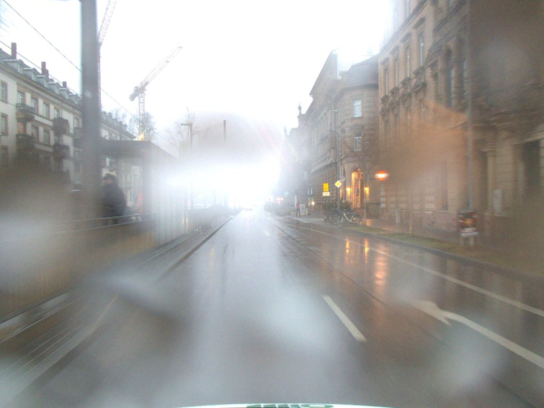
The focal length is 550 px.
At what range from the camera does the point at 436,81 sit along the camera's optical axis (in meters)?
30.2

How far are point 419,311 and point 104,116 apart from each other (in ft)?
19.9

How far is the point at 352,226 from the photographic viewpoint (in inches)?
1403

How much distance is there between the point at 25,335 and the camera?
205 inches

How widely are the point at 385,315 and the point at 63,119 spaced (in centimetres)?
6968

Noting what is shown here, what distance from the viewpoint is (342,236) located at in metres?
44.3

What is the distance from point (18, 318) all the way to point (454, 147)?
24.7 m

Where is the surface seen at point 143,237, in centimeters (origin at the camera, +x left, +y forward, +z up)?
(275, 1170, -69)

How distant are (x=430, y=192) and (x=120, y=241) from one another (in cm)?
2546

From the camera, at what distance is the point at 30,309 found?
5.71 metres

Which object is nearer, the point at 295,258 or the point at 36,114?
the point at 295,258

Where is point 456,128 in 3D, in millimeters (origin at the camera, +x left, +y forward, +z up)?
(-8006, 23920, 3118)

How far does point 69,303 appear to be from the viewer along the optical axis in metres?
6.70

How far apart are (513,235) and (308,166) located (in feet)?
79.3

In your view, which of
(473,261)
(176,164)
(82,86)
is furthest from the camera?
(176,164)

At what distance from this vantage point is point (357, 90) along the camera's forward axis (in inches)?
2320

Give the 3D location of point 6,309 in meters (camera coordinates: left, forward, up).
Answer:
(2.46, 5.05, -0.93)

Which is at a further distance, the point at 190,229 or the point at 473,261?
the point at 190,229

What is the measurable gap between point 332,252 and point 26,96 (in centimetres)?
3939

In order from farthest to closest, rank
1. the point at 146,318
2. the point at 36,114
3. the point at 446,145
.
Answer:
the point at 36,114 → the point at 446,145 → the point at 146,318

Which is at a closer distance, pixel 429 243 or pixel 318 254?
pixel 429 243

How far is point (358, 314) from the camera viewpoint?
26.0 feet

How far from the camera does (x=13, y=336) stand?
5069mm
